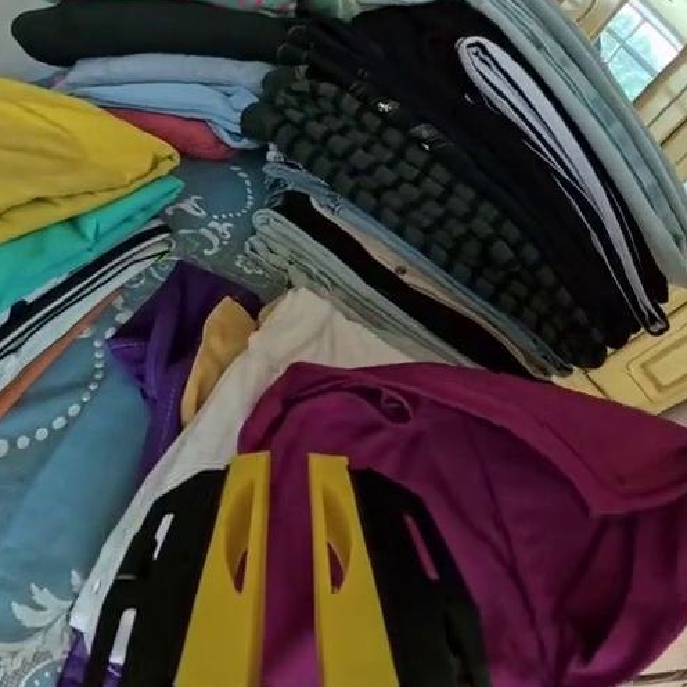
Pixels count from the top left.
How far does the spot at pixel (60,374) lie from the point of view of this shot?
20.1 centimeters
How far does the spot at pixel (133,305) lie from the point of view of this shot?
22.6 centimeters
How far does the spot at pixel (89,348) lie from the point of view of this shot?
20.7 centimeters
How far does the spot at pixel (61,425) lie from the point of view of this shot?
19.1 centimeters
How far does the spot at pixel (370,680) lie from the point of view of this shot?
5.0 centimeters
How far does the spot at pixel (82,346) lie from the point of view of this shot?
21.0 centimeters
